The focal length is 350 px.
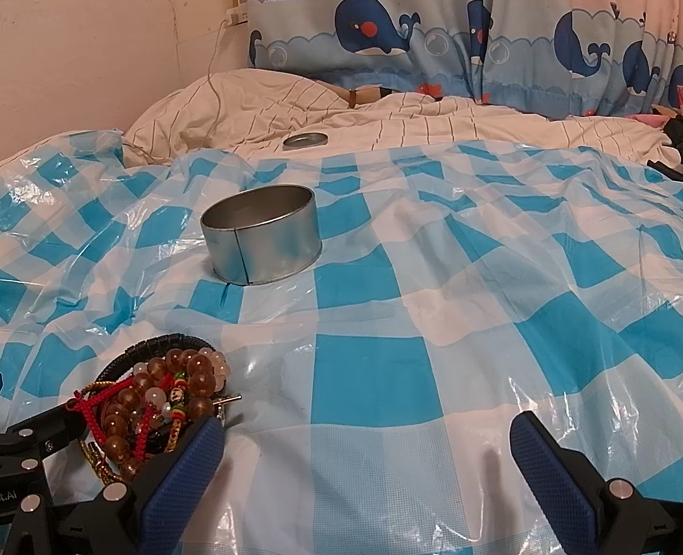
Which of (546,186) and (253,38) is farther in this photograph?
(253,38)

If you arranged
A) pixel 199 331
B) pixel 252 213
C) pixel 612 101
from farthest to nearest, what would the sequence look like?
pixel 612 101, pixel 252 213, pixel 199 331

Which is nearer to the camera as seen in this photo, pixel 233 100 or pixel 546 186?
pixel 546 186

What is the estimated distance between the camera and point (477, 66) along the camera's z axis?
0.899 metres

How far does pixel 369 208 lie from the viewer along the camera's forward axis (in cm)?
33.8

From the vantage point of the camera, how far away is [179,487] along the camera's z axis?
7.4cm

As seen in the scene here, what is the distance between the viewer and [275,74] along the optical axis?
1041 mm

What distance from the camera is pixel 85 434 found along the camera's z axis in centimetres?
12.1

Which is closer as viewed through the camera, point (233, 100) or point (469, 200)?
point (469, 200)

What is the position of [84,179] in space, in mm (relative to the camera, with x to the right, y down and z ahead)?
(-410, -170, 435)

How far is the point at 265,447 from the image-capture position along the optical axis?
0.134m

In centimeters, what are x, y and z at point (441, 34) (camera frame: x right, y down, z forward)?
(29.2, -77.9, 87.7)

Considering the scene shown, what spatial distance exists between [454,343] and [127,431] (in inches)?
6.64

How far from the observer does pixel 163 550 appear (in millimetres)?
57

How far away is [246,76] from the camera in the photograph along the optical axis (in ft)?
3.305

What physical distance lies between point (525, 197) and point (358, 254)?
0.707 feet

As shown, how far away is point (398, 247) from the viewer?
10.42 inches

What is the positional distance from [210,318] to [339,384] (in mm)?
114

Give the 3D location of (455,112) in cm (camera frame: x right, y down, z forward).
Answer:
(30.7, -47.1, 86.7)

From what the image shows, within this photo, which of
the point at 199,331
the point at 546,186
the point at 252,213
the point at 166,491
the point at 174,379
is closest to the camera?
the point at 166,491

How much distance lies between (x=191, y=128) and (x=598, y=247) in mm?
880

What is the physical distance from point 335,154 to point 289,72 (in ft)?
2.157

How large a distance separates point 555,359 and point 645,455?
0.232 ft
